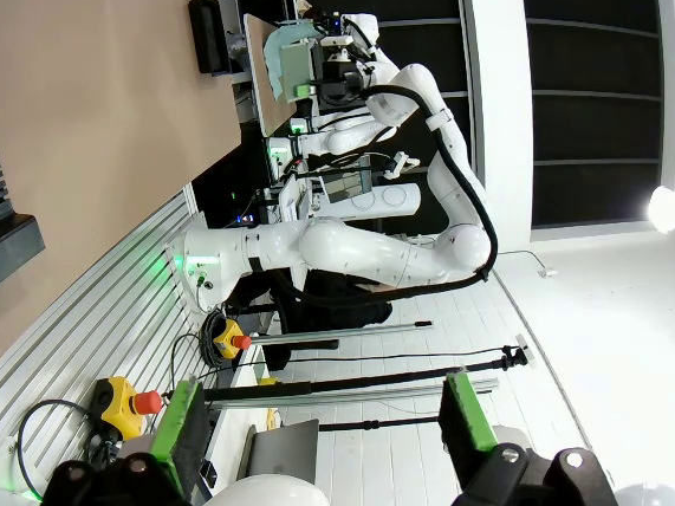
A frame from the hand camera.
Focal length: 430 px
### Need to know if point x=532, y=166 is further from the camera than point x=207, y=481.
Yes

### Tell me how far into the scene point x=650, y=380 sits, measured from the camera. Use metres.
2.82 metres

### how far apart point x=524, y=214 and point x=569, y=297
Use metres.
1.36 metres

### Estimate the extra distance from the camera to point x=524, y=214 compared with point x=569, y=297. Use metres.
0.96 metres

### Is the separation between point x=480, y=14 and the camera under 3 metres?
No

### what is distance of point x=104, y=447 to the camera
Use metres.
0.53 metres

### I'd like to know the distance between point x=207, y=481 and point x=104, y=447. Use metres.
0.33 metres

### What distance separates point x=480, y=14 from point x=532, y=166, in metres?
1.99 metres

